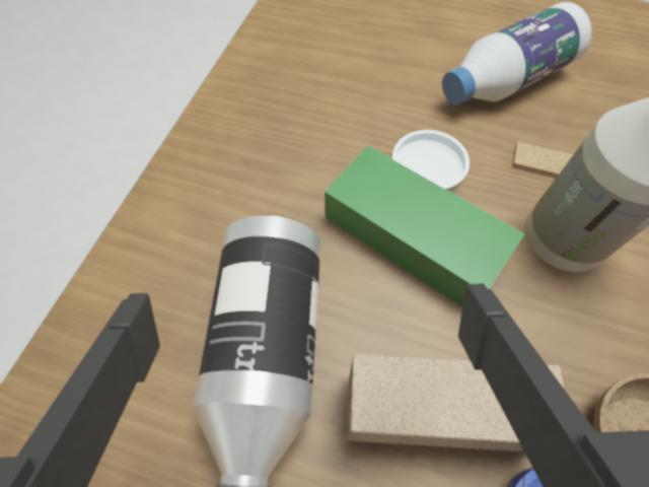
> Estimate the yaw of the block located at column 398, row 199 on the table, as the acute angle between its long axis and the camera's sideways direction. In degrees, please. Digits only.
38
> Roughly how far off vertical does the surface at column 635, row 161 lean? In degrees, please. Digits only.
33
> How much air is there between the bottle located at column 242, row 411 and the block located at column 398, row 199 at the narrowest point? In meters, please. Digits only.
0.036
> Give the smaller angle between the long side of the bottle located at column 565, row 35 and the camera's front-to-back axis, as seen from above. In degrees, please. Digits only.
59
